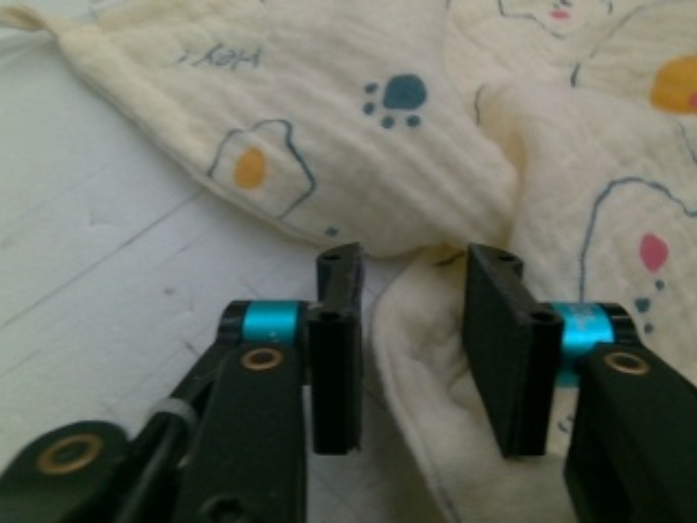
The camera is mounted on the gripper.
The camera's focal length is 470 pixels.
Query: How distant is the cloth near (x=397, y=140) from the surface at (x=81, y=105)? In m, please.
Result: Approximately 0.107 metres
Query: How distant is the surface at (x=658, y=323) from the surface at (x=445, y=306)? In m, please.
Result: Approximately 0.043 metres
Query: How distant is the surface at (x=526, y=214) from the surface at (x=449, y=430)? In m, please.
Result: Approximately 0.045 metres
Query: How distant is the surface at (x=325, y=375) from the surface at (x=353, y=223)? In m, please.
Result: Approximately 0.040 metres
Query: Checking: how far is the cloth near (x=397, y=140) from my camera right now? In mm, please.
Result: Approximately 98 millimetres
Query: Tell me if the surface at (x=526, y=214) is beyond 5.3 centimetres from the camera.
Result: Yes
